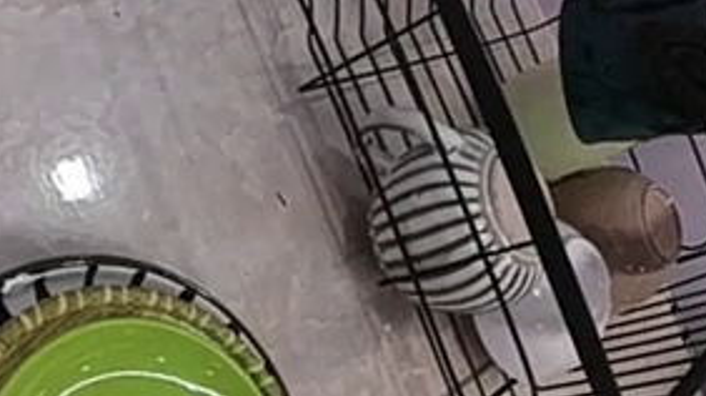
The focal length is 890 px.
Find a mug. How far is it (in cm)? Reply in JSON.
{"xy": [446, 211], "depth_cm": 44.5}
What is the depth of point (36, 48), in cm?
43.0
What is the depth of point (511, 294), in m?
0.459
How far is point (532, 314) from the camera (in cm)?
49.3
